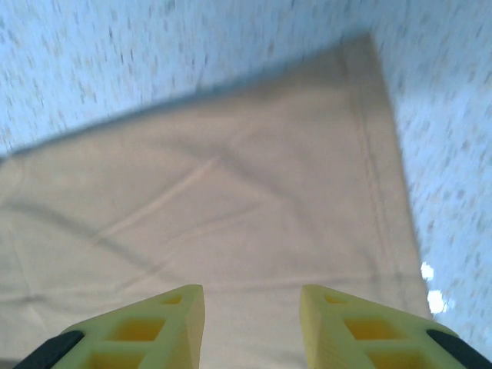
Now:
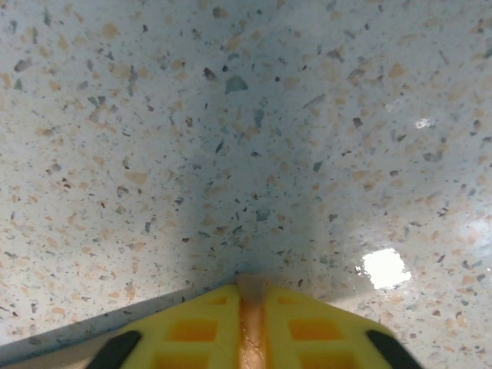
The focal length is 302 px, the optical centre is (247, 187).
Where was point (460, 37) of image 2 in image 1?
out of view
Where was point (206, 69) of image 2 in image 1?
out of view
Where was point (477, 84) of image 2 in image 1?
out of view
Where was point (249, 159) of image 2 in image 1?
out of view
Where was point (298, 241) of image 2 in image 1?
[385, 13]
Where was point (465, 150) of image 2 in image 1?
out of view
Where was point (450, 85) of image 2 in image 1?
out of view
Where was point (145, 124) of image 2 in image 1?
out of view
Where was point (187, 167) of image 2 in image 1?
out of view
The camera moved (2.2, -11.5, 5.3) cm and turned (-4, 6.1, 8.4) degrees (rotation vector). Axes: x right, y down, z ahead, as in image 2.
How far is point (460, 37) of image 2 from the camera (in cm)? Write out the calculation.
Match in image 1: out of view, so can't triangulate
Depth: about 6.8 cm
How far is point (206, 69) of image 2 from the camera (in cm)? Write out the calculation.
Match in image 1: out of view, so can't triangulate
Depth: about 7.3 cm
